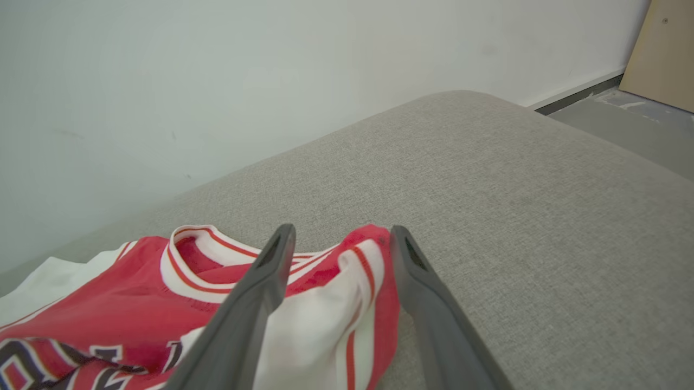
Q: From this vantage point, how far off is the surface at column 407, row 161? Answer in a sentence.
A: I'd say 249 mm.
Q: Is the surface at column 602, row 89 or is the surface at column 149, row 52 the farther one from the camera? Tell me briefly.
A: Probably the surface at column 602, row 89.
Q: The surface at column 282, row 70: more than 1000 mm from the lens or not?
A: No.
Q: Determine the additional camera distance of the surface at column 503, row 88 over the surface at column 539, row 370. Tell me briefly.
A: Something like 553 mm.
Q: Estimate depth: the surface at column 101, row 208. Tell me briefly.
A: About 521 mm.
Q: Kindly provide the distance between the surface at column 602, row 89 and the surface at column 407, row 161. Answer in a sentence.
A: That's roughly 1013 mm.
